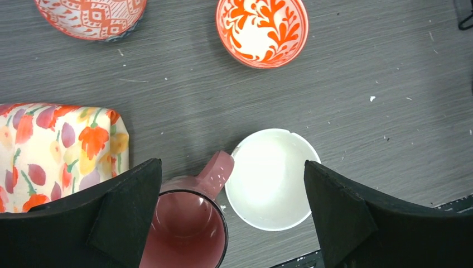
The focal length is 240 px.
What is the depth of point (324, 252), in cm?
11.7
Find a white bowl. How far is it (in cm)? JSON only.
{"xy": [265, 187], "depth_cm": 32.4}
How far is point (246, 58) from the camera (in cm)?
31.7
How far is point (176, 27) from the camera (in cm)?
32.7
